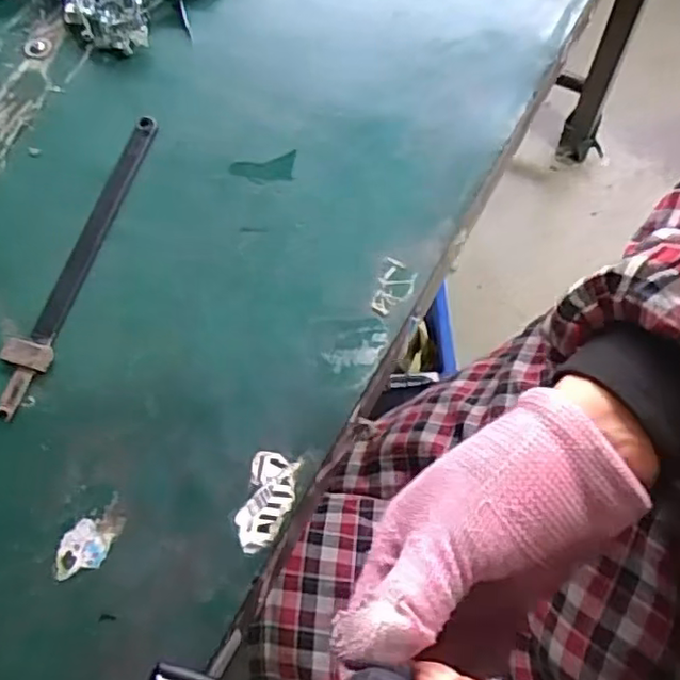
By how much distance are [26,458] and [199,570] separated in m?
0.097

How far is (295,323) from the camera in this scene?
324mm

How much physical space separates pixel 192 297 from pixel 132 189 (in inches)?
2.92

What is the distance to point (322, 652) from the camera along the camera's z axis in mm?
370

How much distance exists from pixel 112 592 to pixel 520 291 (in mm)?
906

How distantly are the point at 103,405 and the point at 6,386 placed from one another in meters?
0.048

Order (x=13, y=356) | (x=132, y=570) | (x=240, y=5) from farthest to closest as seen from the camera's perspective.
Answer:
(x=240, y=5) → (x=13, y=356) → (x=132, y=570)

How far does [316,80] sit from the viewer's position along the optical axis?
38.6cm

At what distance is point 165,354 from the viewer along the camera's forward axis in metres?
0.323

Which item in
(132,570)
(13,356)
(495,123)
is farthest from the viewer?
(495,123)

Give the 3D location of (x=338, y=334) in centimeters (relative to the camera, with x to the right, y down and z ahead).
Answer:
(-0.1, -0.3, 32.0)

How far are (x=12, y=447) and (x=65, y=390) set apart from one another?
0.111 feet

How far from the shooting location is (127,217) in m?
0.355

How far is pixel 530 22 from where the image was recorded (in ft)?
1.293

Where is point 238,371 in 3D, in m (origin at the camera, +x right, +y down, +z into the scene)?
(-0.047, 0.015, 0.317)

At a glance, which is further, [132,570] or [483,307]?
[483,307]

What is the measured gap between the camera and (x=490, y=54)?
390mm

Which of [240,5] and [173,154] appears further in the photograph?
[240,5]

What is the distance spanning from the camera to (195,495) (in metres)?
0.296

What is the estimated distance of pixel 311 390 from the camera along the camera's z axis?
1.013 feet

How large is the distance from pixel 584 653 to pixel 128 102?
14.53 inches

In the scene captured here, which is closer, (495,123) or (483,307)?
(495,123)

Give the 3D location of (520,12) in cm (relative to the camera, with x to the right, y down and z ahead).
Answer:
(10.5, -19.1, 40.0)
